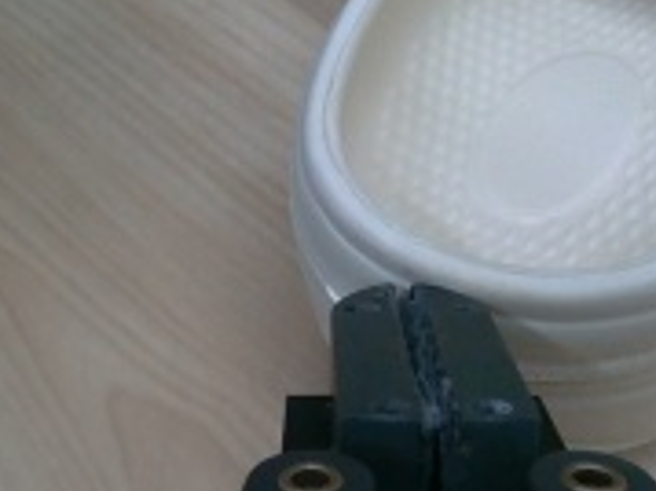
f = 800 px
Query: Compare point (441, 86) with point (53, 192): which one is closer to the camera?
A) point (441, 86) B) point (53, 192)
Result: A)
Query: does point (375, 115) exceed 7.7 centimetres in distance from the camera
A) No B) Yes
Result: B)
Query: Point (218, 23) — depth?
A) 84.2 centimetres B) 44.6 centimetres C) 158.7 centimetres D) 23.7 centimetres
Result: D)
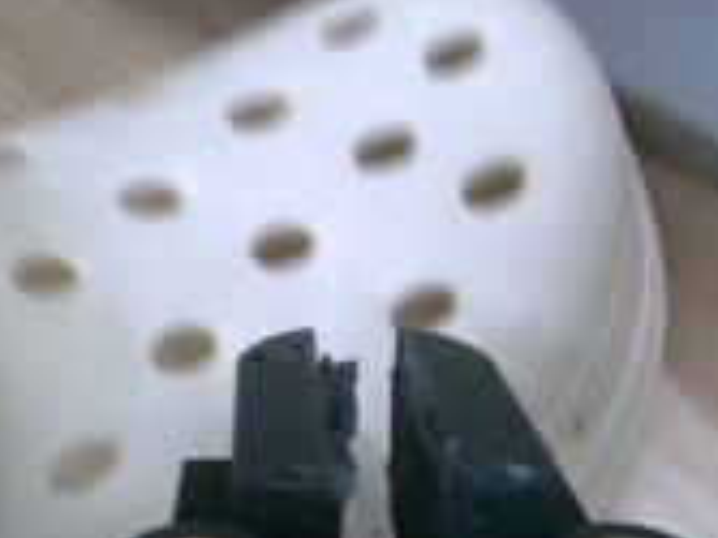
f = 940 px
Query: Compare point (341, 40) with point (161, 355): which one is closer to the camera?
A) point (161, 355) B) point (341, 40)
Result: A)
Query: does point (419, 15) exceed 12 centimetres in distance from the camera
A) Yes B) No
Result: A)
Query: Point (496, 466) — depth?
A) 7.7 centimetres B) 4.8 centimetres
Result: A)
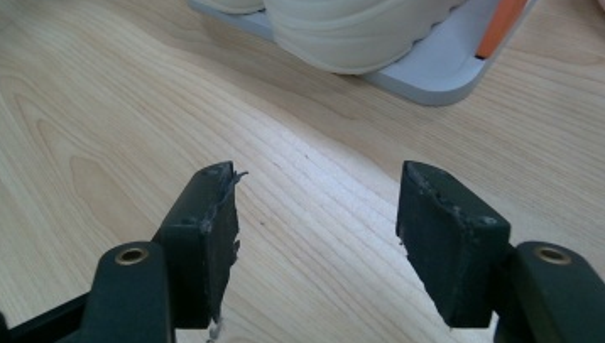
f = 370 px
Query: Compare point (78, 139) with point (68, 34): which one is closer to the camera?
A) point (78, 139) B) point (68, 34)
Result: A)
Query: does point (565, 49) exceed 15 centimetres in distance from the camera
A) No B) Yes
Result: B)
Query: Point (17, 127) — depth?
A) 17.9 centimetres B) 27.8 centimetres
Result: B)
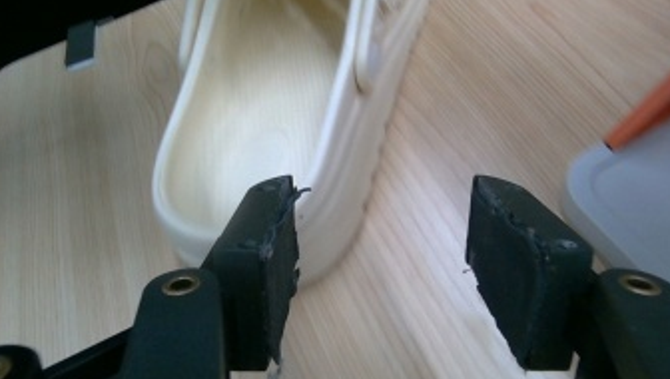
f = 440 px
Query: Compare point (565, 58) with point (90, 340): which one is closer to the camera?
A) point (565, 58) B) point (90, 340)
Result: B)
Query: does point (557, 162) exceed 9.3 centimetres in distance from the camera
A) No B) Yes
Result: B)
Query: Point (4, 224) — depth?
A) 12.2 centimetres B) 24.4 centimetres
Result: B)
